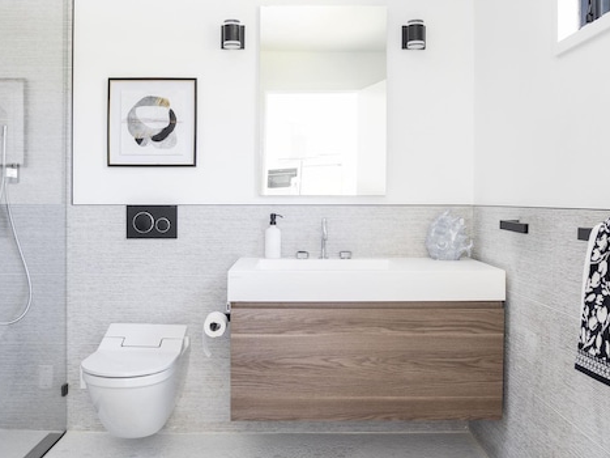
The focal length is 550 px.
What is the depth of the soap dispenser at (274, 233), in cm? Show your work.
Opposite edges: (273, 212), (272, 259)
Physical size ~ 21.0 cm
Size in pixels = sqrt((273 - 272)**2 + (259 - 212)**2) = 47 px
Depth = focal length * physical size / size in pixels = 550 * 21.0 / 47 = 245.7 cm
